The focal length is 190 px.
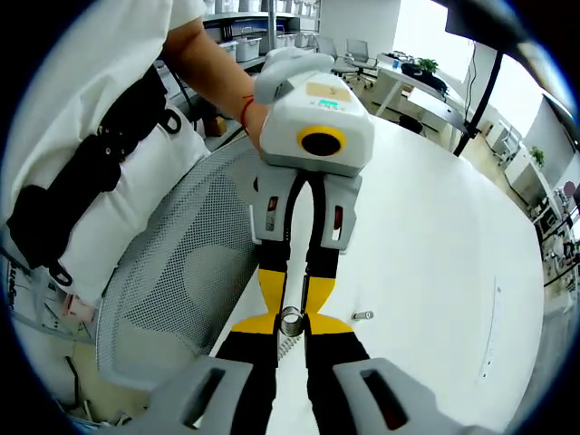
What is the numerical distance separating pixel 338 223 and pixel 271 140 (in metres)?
0.079

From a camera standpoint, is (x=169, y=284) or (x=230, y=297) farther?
(x=230, y=297)

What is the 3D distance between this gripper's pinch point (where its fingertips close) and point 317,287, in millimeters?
25

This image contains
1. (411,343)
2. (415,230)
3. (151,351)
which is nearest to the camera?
(151,351)

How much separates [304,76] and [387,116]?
275.4cm

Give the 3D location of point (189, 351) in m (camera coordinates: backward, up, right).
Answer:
(-0.224, -0.200, -0.163)

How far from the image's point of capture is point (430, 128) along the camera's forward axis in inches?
80.51

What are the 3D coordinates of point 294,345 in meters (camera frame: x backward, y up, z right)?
(-0.246, -0.179, 0.003)

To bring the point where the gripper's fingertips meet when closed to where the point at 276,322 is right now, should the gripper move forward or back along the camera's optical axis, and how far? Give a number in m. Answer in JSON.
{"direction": "back", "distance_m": 0.026}

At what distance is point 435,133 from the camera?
78.09 inches

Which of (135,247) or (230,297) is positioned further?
(230,297)

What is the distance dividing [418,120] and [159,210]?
10.320 feet

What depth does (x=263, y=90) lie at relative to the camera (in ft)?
0.320

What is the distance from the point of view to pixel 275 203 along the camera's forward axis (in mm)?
146

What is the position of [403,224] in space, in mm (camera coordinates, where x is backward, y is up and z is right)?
(-349, 2, 228)

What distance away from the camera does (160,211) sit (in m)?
0.207

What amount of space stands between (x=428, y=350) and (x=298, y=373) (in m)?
0.232

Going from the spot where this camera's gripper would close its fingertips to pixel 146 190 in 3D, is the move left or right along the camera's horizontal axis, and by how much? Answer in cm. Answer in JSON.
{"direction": "left", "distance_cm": 15.7}

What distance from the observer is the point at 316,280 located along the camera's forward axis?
139 millimetres

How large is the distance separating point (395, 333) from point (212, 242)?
332 millimetres

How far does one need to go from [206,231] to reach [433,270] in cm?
41.7

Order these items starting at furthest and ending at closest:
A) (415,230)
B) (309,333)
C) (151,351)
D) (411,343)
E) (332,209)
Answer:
(415,230)
(411,343)
(151,351)
(332,209)
(309,333)

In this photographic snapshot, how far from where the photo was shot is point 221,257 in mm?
291

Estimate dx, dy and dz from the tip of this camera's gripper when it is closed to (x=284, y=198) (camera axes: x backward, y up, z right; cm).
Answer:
(-1.8, 8.2, -1.1)

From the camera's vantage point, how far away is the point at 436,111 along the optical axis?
51.5 cm

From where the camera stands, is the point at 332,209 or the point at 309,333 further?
the point at 332,209

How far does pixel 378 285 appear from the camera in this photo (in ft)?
0.951
